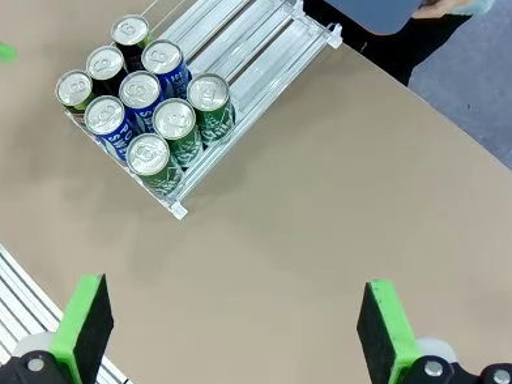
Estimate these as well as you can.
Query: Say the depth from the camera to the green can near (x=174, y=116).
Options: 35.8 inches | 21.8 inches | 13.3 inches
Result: 21.8 inches
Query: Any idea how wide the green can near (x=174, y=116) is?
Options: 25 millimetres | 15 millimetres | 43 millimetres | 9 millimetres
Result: 43 millimetres
